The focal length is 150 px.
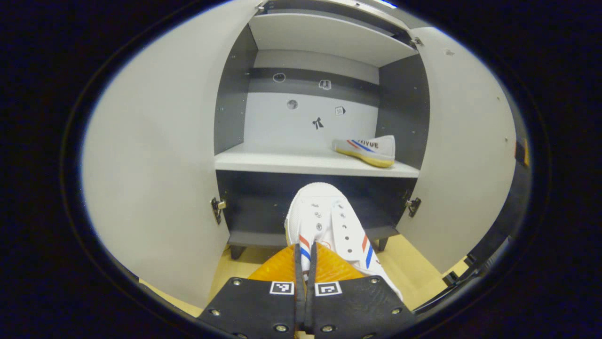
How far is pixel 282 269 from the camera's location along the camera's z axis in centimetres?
8.2

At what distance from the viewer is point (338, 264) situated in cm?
8.7

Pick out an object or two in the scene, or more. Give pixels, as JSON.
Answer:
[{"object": "white shoe", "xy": [329, 218]}, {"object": "matching shoe", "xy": [367, 150]}, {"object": "open shoe cabinet", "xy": [235, 117]}]

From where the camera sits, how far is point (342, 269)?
0.080 meters
